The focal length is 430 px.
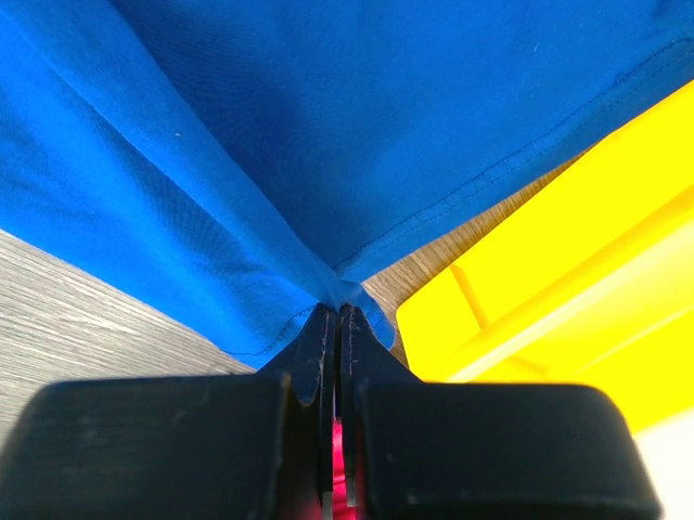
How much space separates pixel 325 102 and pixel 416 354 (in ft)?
0.419

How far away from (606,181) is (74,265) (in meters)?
0.220

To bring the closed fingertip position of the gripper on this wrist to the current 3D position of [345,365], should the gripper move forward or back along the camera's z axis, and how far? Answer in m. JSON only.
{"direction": "back", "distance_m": 0.062}

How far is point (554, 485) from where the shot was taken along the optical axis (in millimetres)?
29

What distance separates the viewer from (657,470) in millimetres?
326

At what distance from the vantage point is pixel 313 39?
13.0 cm

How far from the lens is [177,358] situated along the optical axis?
23.4 centimetres

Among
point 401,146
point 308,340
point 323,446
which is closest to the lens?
point 323,446

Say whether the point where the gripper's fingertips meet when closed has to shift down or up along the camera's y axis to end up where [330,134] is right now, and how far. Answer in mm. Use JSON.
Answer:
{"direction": "up", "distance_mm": 63}

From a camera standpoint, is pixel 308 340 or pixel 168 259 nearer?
pixel 308 340

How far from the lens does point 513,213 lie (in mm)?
202

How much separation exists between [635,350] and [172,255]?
1.151 ft

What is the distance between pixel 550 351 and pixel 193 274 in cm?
27.6

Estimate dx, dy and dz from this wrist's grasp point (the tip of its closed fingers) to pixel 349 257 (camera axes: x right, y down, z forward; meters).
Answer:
(0.003, -0.019, 0.051)

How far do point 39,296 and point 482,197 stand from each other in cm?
19.8

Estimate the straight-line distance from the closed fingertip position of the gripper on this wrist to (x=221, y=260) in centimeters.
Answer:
5.7

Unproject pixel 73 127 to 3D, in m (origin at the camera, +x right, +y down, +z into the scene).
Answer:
(-0.083, -0.040, 0.127)

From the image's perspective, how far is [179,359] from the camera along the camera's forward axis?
9.25 inches

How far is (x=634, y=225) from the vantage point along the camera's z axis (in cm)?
15.2

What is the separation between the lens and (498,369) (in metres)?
0.304

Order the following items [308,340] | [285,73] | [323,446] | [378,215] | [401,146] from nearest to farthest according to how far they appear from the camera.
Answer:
[323,446], [308,340], [285,73], [401,146], [378,215]

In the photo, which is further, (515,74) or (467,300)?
(467,300)

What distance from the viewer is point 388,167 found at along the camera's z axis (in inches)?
6.70

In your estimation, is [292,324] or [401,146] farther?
[292,324]

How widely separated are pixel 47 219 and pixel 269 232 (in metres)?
0.080

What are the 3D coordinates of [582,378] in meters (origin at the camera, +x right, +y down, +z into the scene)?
(0.198, 0.101, 0.355)

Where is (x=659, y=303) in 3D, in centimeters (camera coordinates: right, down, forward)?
(22.8, 3.2, 30.8)
